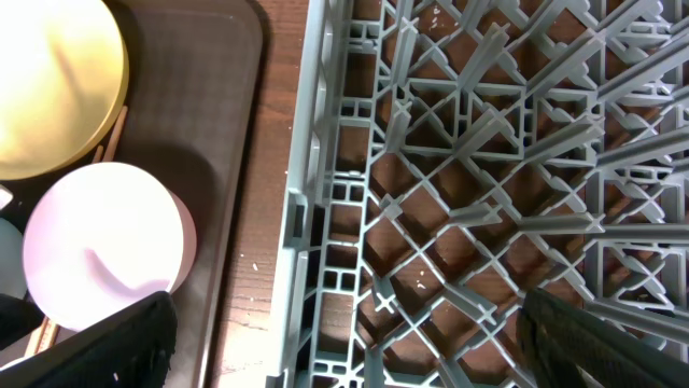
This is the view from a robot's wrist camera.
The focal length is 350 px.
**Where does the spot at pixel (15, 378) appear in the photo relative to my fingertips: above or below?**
In the photo, the spot at pixel (15, 378) is below the fingertips.

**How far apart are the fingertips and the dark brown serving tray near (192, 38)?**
30.8 cm from the fingertips.

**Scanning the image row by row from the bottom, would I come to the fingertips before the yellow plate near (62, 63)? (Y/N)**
Y.

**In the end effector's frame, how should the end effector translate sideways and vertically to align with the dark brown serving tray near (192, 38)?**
The gripper should go 13.6 cm to the left and 6.8 cm up.

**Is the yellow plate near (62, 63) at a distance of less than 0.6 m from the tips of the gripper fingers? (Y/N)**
Y.

